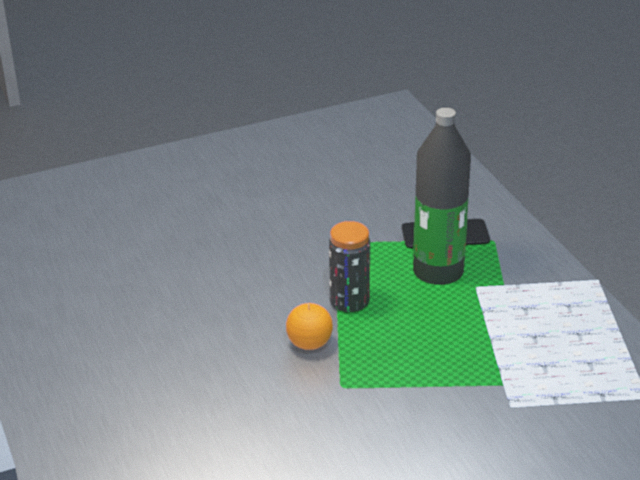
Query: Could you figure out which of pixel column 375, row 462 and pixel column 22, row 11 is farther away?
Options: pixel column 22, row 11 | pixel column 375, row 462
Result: pixel column 22, row 11
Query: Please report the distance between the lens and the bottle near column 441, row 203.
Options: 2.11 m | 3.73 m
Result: 2.11 m
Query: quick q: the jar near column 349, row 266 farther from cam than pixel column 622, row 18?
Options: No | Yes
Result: No
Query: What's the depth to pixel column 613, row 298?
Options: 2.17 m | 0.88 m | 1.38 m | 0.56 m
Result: 2.17 m
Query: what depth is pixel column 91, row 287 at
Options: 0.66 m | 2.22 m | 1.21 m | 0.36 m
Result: 2.22 m
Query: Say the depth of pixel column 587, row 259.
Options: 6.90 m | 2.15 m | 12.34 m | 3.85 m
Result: 3.85 m
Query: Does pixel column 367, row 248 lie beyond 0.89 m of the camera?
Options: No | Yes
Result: Yes
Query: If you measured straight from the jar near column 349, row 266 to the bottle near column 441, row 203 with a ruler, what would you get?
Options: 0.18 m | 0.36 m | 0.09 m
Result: 0.18 m
